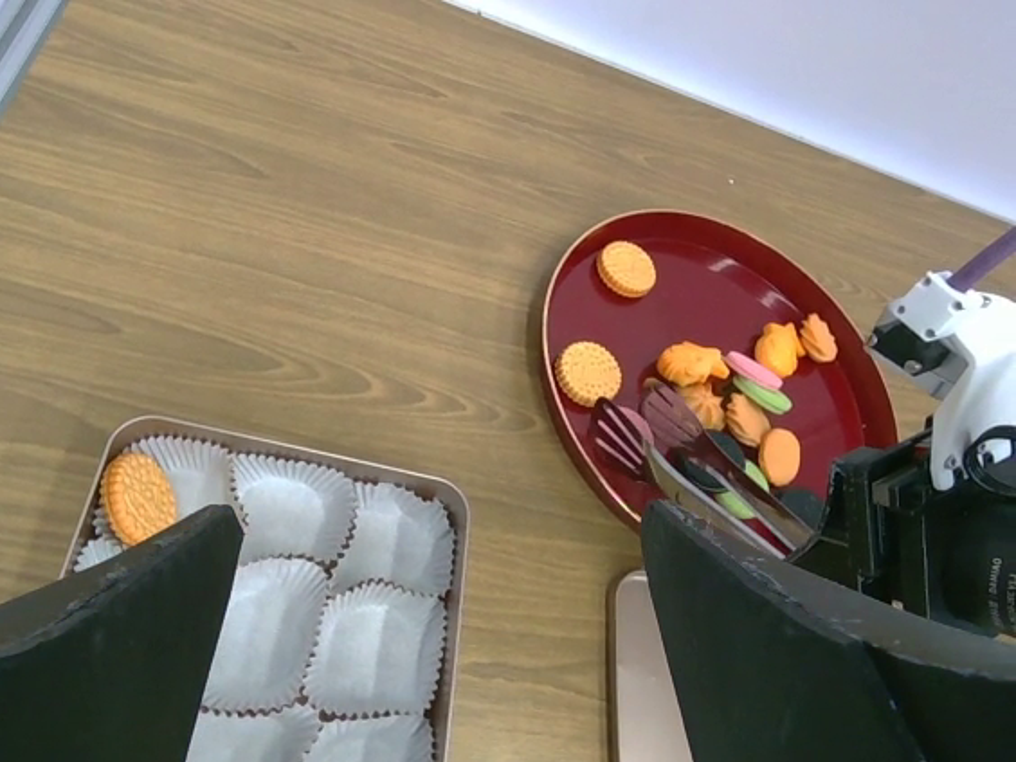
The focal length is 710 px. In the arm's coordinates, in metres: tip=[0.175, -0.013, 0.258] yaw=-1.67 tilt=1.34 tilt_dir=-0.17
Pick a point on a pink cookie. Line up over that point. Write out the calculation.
Pink cookie: at (741, 364)
Going straight down, the gripper lands at: (314, 663)
Error right in the image ≈ 0.295 m
Error up in the image ≈ 0.220 m
Image right, in the arm's axes = (cos(yaw), sin(yaw)) = (cos(-1.67), sin(-1.67)) = (-0.099, -0.995)
Image up, in the arm's axes = (-sin(yaw), cos(yaw)) = (0.995, -0.099)
Move = error right × image right + error up × image up = 0.295 × (-0.099, -0.995) + 0.220 × (0.995, -0.099) = (0.190, -0.315) m
New position = tip + move = (0.175, -0.013) + (0.190, -0.315) = (0.365, -0.328) m
Distance to move = √(0.190² + (-0.315)²) = 0.368 m
Lined up before the move (within 0.02 m)? 0.368 ≥ 0.02, so no
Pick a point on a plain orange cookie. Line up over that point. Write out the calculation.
Plain orange cookie: at (625, 269)
Going straight down, the gripper lands at: (314, 663)
Error right in the image ≈ 0.214 m
Error up in the image ≈ 0.297 m
Image right, in the arm's axes = (cos(yaw), sin(yaw)) = (cos(-1.67), sin(-1.67)) = (-0.099, -0.995)
Image up, in the arm's axes = (-sin(yaw), cos(yaw)) = (0.995, -0.099)
Move = error right × image right + error up × image up = 0.214 × (-0.099, -0.995) + 0.297 × (0.995, -0.099) = (0.274, -0.242) m
New position = tip + move = (0.175, -0.013) + (0.274, -0.242) = (0.449, -0.255) m
Distance to move = √(0.274² + (-0.242)²) = 0.366 m
Lined up before the move (within 0.02 m)? 0.366 ≥ 0.02, so no
